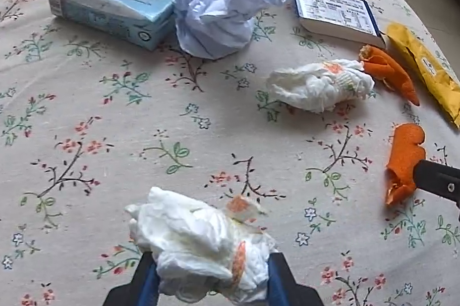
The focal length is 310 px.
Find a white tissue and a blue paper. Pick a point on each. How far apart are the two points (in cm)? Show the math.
White tissue: pixel (199, 243), depth ~ 10.6 cm
Blue paper: pixel (218, 2), depth ~ 18.8 cm
Difference across the image ~ 15.0 cm
Depth difference = 18.8 - 10.6 = 8.2 cm
Straight-line distance = sqrt(difference across the image**2 + depth difference**2) = sqrt(15.0**2 + 8.2**2) = 17.1 cm
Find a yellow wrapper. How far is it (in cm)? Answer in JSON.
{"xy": [441, 84], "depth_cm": 24.9}
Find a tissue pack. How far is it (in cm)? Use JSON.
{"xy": [124, 6], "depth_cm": 19.6}
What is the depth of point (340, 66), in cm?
20.8
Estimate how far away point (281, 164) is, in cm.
20.8
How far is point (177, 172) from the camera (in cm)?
19.9
